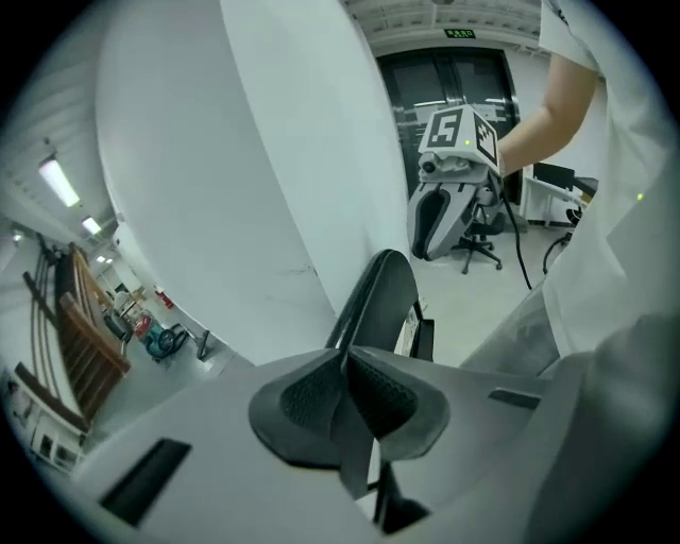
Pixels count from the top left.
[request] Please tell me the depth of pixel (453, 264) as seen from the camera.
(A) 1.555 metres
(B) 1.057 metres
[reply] (A)
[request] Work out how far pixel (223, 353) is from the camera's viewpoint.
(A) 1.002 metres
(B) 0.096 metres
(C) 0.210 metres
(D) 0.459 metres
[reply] (A)
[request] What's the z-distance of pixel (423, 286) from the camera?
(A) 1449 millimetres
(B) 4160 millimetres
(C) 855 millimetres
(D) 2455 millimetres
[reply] (A)
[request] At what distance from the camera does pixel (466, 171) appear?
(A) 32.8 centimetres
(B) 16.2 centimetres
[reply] (B)
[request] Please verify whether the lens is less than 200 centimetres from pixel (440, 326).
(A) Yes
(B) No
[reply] (A)
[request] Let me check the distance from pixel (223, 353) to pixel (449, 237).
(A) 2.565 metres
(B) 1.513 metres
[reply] (B)
